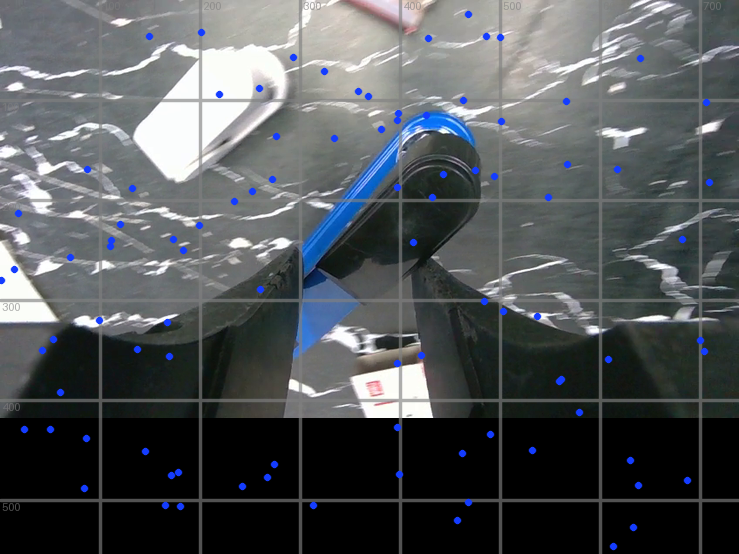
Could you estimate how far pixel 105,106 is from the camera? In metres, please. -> 0.176 metres.
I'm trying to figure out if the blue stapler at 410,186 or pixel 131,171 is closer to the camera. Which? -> The blue stapler at 410,186.
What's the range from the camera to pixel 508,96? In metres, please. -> 0.160 metres.
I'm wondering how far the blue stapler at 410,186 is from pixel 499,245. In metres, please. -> 0.088 metres.
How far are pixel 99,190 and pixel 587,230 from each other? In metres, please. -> 0.242 metres.
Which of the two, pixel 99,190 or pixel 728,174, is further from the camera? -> Pixel 99,190.
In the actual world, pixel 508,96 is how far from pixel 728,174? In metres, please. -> 0.103 metres.
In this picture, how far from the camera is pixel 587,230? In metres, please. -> 0.176 metres.
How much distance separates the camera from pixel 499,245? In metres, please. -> 0.182 metres.
